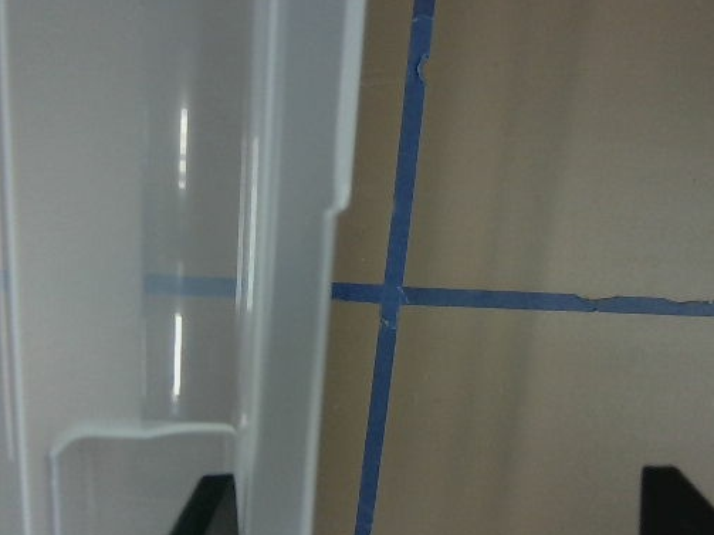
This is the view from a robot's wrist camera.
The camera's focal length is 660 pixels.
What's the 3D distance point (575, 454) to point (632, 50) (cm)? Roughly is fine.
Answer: about 23 cm
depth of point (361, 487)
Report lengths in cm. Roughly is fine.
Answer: about 38 cm
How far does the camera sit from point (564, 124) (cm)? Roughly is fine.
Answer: about 33 cm
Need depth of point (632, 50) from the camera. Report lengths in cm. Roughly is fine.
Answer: about 32 cm
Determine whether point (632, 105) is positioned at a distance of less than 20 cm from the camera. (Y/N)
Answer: N
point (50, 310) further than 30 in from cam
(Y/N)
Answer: N
